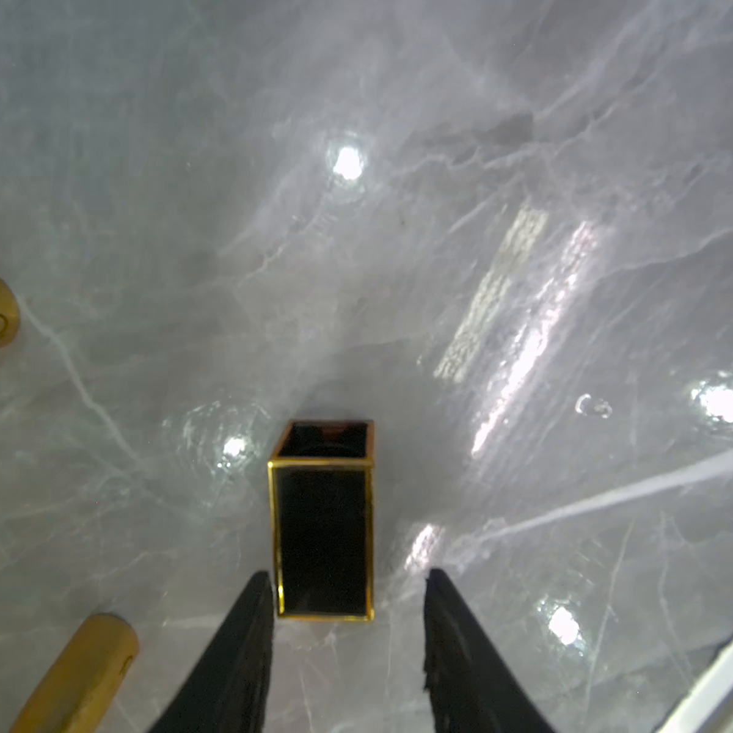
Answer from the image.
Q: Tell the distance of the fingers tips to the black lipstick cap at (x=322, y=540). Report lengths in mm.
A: 15 mm
